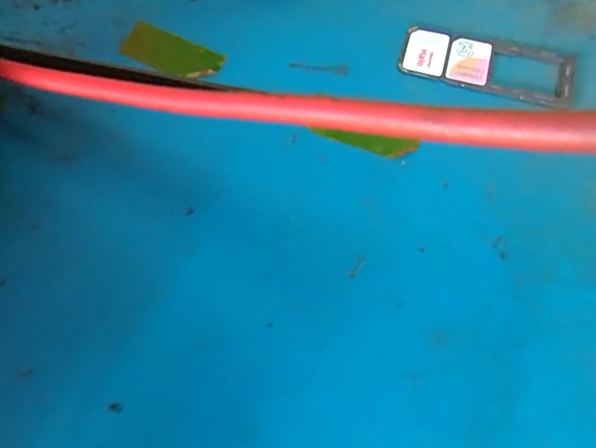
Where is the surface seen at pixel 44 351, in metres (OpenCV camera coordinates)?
(-0.043, 0.021, 0.080)

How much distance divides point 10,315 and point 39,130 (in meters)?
0.038

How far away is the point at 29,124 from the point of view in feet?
0.317

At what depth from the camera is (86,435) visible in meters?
0.075

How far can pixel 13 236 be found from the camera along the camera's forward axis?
0.288 feet

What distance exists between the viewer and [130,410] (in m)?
0.077

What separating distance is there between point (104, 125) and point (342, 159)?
4.9cm

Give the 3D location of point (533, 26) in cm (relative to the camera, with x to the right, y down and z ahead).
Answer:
(5.5, -4.6, 10.7)

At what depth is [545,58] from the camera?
0.102 metres

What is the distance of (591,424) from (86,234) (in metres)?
0.094

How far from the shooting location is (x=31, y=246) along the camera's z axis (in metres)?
0.088

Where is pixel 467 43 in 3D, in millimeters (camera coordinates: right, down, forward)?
(38, -41, 103)

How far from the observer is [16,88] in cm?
9.9

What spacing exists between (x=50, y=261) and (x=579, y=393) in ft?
0.311

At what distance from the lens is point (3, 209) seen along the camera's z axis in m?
0.090

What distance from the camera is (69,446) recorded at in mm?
74
